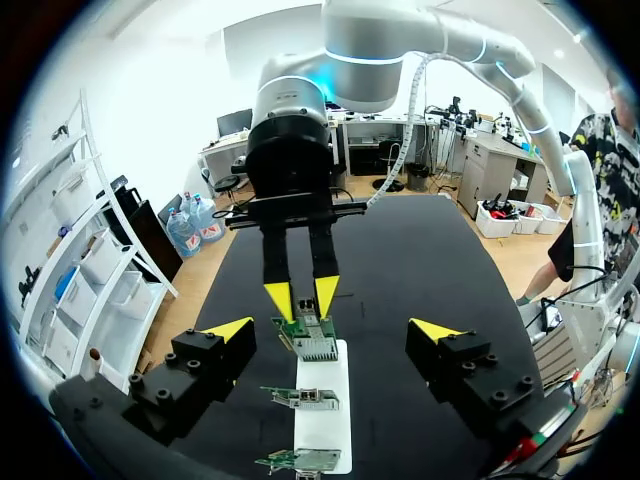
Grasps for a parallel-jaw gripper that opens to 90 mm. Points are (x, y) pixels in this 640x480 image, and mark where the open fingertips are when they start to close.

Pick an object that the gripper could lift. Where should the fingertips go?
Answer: [[294, 410], [296, 383]]

